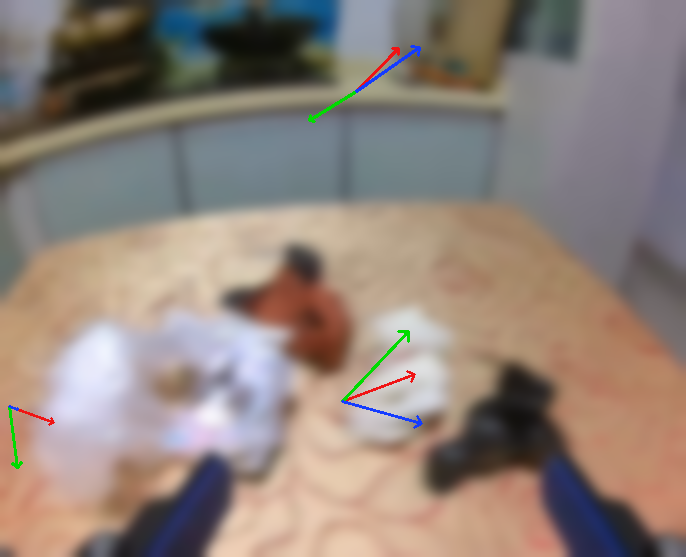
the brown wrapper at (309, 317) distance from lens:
26.4 centimetres
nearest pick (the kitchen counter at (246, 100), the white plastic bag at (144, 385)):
the white plastic bag
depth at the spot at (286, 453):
21.8 centimetres
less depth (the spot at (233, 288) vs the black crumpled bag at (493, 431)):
the black crumpled bag at (493, 431)
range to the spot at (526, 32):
80.1 centimetres
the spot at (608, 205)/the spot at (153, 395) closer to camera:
the spot at (153, 395)
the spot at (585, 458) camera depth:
20.6 centimetres
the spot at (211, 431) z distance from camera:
19.1 centimetres
